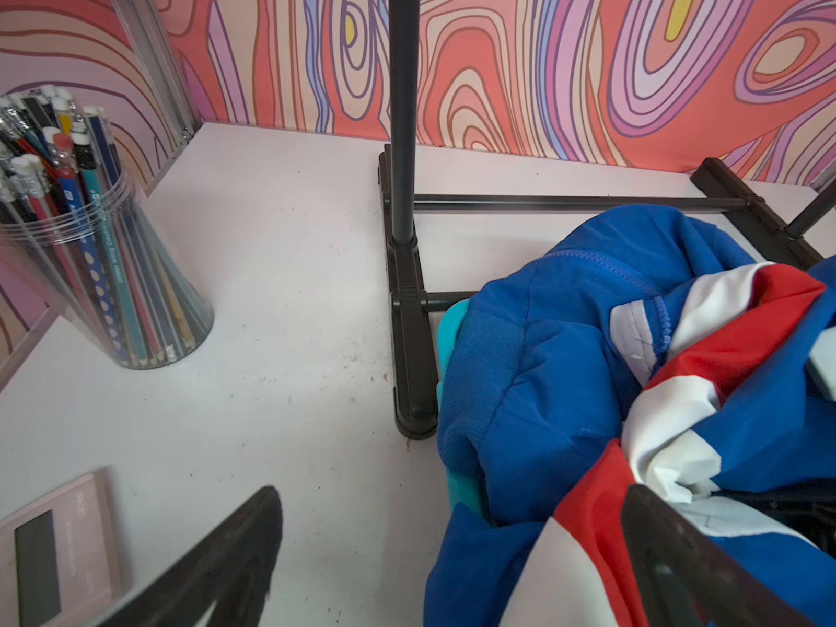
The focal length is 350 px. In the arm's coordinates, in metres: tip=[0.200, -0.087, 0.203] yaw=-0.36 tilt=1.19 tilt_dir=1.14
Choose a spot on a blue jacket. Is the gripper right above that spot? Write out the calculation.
Blue jacket: pixel (543, 352)
Where the gripper would land: (401, 582)
Gap right in the image: about 0.060 m
Gap up in the image: about 0.087 m
Image right, in the arm's axes = (cos(yaw), sin(yaw)) = (cos(-0.36), sin(-0.36)) = (0.936, -0.352)
Image up, in the arm's axes = (-sin(yaw), cos(yaw)) = (0.352, 0.936)
Move = gap right * image right + gap up * image up = 0.060 * (0.936, -0.352) + 0.087 * (0.352, 0.936) = (0.087, 0.060) m
Goal = tip + move = (0.200, -0.087) + (0.087, 0.060) = (0.287, -0.027) m
Length of the move = sqrt(0.087^2 + 0.060^2) = 0.106 m
Lined up (within 0.02 m)? 0.106 >= 0.02, so no
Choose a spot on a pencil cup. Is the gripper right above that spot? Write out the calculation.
Pencil cup: pixel (83, 243)
Where the gripper would land: (401, 582)
Gap right in the image: about -0.217 m
Gap up in the image: about 0.146 m
Image right, in the arm's axes = (cos(yaw), sin(yaw)) = (cos(-0.36), sin(-0.36)) = (0.936, -0.352)
Image up, in the arm's axes = (-sin(yaw), cos(yaw)) = (0.352, 0.936)
Move = gap right * image right + gap up * image up = -0.217 * (0.936, -0.352) + 0.146 * (0.352, 0.936) = (-0.152, 0.213) m
Goal = tip + move = (0.200, -0.087) + (-0.152, 0.213) = (0.048, 0.126) m
Length of the move = sqrt((-0.152)^2 + 0.213^2) = 0.262 m
Lined up (within 0.02 m)? 0.262 >= 0.02, so no
